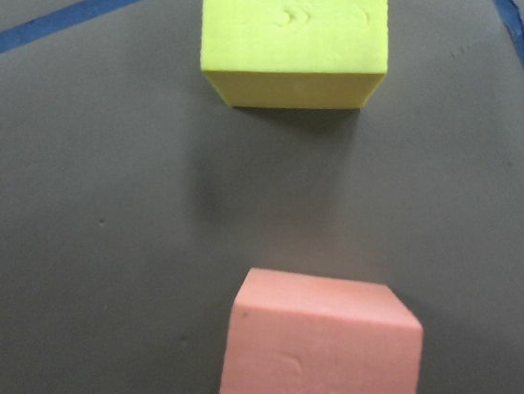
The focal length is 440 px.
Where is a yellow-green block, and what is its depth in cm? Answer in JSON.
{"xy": [295, 26], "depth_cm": 15.1}
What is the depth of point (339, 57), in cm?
15.1
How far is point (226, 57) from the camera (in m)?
0.151
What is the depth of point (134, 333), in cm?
21.0
